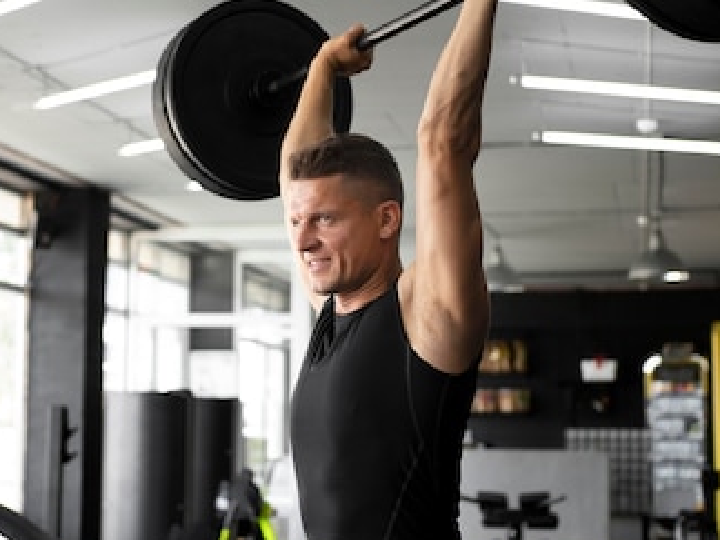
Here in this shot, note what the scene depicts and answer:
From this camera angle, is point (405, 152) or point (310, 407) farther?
point (405, 152)

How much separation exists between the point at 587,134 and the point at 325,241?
5.70m

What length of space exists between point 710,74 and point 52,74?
2853 mm

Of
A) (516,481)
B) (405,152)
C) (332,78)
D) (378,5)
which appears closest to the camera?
(332,78)

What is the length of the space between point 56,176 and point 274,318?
1646 mm

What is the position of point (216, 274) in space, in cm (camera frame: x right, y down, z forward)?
(-119, 4, 1165)

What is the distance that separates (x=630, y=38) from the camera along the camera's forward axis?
18.2 feet

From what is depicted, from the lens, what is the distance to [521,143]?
7.51 metres

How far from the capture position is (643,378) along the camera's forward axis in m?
13.4

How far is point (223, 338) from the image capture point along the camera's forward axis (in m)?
11.0

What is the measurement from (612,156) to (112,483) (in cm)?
327

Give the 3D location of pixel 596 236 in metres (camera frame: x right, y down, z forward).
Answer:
(1.82, -0.26, 10.97)

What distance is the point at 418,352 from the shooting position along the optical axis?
1.49 metres

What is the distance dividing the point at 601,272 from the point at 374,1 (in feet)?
27.8

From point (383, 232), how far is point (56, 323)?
23.3 feet

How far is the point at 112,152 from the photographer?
767 cm

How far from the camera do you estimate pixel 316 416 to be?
1.54 metres

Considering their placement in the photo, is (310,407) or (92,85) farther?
(92,85)

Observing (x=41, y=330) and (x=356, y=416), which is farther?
(x=41, y=330)

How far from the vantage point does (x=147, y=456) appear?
7.33m

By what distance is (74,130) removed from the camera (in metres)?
7.12

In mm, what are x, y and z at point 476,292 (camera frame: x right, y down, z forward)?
(119, 23, 1447)

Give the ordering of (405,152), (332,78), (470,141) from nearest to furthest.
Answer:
(470,141) → (332,78) → (405,152)
